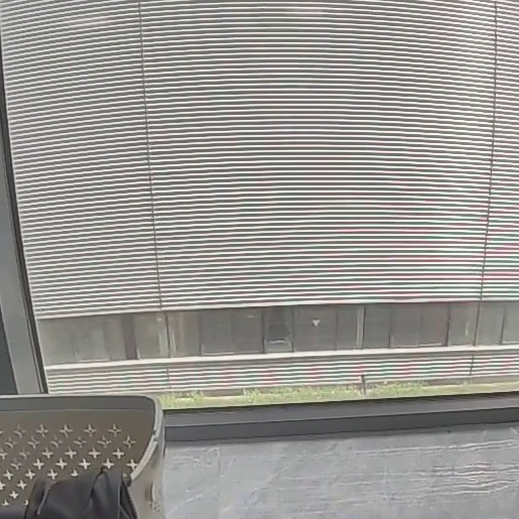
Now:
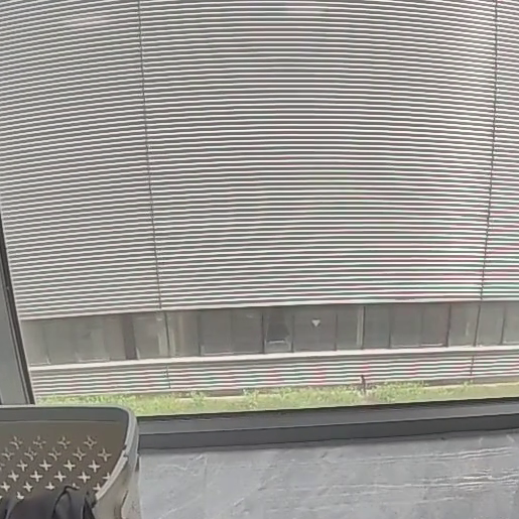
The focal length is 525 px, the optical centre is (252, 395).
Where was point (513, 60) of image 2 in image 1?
[511, 60]
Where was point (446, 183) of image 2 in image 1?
[443, 184]
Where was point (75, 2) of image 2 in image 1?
[78, 2]
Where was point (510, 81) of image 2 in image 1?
[508, 81]
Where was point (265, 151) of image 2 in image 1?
[277, 152]
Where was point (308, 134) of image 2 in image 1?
[319, 135]
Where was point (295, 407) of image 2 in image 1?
[305, 401]
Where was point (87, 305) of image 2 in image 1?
[88, 306]
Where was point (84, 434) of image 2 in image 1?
[109, 422]
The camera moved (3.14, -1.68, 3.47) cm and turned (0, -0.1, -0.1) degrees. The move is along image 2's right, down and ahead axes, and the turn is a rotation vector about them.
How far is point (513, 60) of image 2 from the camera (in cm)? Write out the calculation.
Match in image 1: (511, 60)
Lens distortion: too large to triangulate
Estimated depth ≈ 104.6 cm
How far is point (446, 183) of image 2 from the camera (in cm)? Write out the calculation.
Match in image 1: (443, 184)
Lens distortion: too large to triangulate
Estimated depth ≈ 117.3 cm
